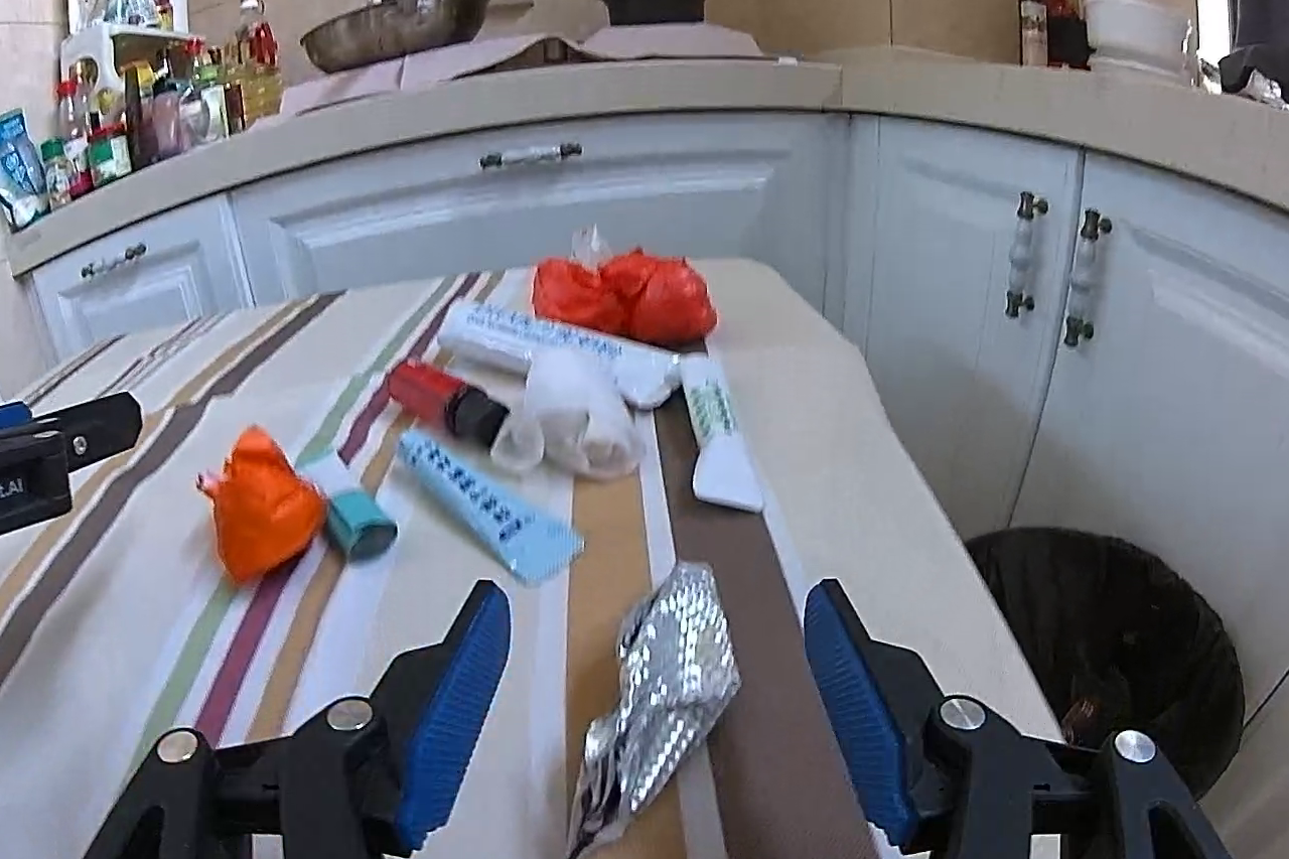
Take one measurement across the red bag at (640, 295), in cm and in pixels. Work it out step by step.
Physical size ≈ 9.7 cm
Endpoints: (536, 272), (715, 312)
Size in the image = √((715 − 536)² + (312 − 272)²) = 183 px
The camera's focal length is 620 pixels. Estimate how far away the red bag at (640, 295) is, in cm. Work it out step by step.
Depth = focal length × physical size ÷ size in the image = 620 × 9.7 ÷ 183 = 32.9 cm
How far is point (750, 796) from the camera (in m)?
0.114
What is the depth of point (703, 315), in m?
0.307
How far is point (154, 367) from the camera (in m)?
0.379
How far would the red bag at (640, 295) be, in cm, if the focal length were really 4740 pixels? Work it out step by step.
Depth = focal length × physical size ÷ size in the image = 4740 × 9.7 ÷ 183 = 251.2 cm
